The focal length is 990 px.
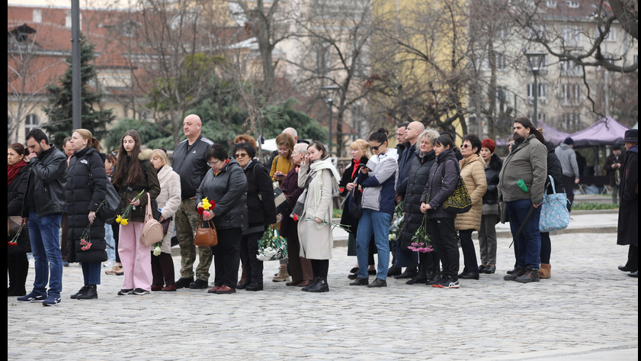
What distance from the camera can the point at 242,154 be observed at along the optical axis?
12127mm

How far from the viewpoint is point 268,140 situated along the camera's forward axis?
130 feet

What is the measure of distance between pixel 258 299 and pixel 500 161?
437cm

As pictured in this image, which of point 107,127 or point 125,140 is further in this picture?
point 107,127

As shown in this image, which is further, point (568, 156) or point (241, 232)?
point (568, 156)

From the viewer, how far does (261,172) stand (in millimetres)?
12088

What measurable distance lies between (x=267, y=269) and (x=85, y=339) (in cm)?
652

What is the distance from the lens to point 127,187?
11756 millimetres

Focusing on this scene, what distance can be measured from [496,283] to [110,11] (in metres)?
35.3

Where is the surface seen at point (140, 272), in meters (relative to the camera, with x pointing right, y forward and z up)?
(-2.14, 11.81, -1.10)

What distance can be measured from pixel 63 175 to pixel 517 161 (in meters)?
5.57

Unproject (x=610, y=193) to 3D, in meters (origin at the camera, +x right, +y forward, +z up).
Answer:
(12.14, 41.50, -0.54)

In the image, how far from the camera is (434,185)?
12090mm

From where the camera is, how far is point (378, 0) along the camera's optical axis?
44.7m

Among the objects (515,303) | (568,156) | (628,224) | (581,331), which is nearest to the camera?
(581,331)

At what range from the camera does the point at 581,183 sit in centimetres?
4016

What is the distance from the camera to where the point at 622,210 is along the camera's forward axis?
1306cm

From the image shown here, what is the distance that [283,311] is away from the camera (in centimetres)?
1036

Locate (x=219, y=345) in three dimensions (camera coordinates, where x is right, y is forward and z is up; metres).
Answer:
(-0.84, 8.26, -1.37)

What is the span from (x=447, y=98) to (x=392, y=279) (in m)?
19.5

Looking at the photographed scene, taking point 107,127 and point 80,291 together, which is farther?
point 107,127

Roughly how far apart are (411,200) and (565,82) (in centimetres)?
5771

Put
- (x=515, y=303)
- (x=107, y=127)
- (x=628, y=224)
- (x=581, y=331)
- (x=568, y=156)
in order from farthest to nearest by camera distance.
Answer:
1. (x=107, y=127)
2. (x=568, y=156)
3. (x=628, y=224)
4. (x=515, y=303)
5. (x=581, y=331)
